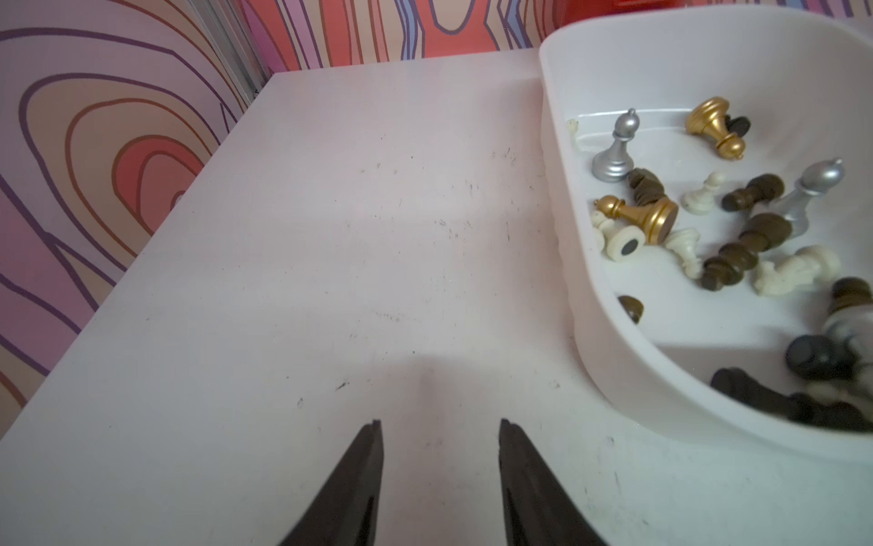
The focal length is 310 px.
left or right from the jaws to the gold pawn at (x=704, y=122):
right
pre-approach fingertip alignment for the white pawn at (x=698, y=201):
6 inches right; 1 inch up
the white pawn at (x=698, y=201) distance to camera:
7 inches
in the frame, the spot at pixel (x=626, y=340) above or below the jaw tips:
above
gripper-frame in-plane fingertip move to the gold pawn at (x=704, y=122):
7 inches right; 3 inches up
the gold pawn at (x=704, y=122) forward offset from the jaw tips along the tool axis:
7 inches
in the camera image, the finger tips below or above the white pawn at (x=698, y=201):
below
